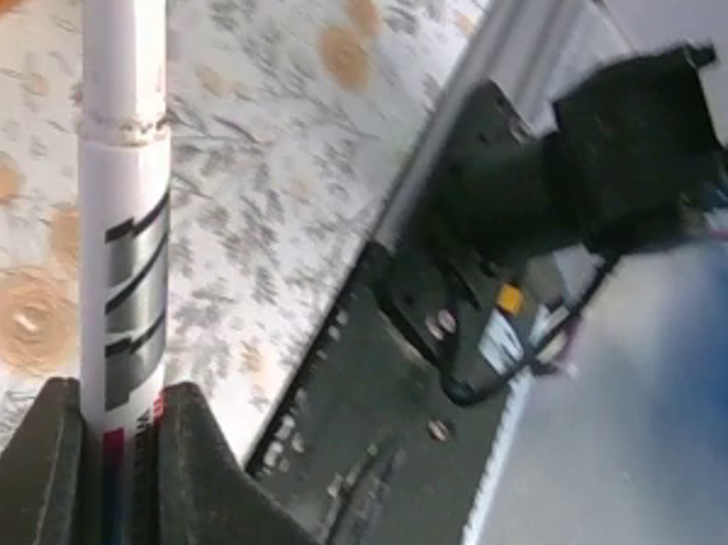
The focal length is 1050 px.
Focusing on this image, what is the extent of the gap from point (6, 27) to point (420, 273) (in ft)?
0.81

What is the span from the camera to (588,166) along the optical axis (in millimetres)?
522

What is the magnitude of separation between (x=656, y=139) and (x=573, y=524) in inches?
8.70

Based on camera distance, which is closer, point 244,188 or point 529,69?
point 244,188

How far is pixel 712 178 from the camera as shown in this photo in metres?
0.49

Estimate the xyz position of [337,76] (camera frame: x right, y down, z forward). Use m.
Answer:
(-0.016, -0.103, 0.558)

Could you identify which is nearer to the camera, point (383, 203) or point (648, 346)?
point (383, 203)

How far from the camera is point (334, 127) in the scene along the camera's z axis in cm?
54.3

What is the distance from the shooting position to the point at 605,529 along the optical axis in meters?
0.63

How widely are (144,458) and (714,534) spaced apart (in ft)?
2.21

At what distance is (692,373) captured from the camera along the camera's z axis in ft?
2.54

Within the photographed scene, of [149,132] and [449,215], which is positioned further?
[449,215]

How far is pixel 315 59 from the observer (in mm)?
547

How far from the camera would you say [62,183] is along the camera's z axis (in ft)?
1.30

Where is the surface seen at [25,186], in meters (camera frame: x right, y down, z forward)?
(-0.128, -0.033, 0.381)

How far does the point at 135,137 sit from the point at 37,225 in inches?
11.62

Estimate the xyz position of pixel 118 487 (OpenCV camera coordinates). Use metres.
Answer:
(-0.029, 0.025, 0.119)

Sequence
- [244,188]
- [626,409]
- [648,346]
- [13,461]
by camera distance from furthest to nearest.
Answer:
[648,346] > [626,409] > [244,188] > [13,461]

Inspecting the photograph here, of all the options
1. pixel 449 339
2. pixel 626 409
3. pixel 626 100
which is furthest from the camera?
pixel 626 409

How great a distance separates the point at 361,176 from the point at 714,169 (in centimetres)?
16.1

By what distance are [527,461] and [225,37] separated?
0.28 metres

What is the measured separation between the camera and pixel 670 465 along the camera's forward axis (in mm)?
712

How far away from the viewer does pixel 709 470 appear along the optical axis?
0.75 m
